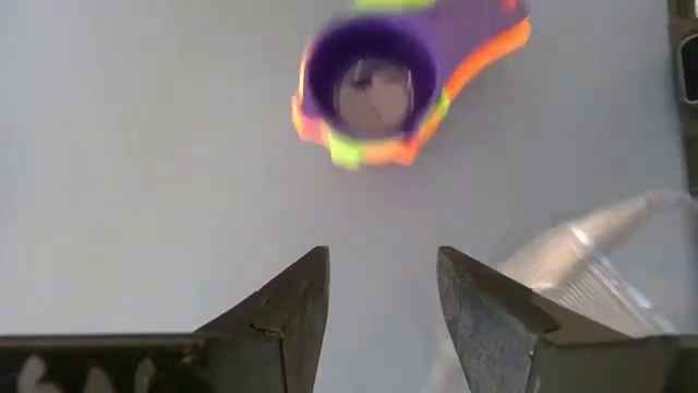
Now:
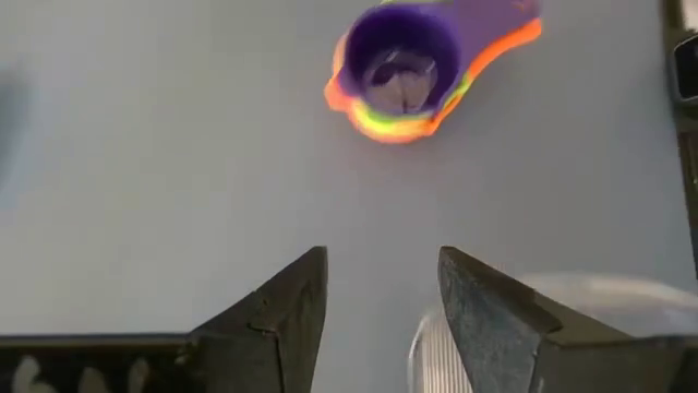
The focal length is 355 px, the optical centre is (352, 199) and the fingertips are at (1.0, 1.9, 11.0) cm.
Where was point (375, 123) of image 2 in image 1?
[347, 144]
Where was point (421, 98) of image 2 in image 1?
[399, 115]
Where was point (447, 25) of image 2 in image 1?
[421, 35]
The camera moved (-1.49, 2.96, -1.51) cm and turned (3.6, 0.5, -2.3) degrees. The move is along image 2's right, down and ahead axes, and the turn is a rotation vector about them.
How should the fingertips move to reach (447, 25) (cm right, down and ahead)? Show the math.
Same point in image 1: (421, 35)
Lens distortion: small
Corrected for the turn = (421, 35) rotated by (-3.6, -0.5, 2.3) degrees = (422, 64)
Disparity in y = 64 - 25 = 39 px
Pixels from centre = 64 - 199 = -135 px
Depth = (focal length * move down - pixels from centre * move ahead) / disparity = (355 * 2.96 - (-135) * (-1.51)) / 39 = (1050.8 - 203.85) / 39 = 846.95 / 39 = 21.7 cm
Right of the camera ≈ 5.9 cm
Down from the camera ≈ -10.8 cm
From the fingertips = (right, down, depth) - fingertips = (5.9, -10.8, 21.7) - (1.0, 1.9, 11.0) = (4.9, -12.7, 10.7) cm
If I closed now, would that point be between the fingertips? no
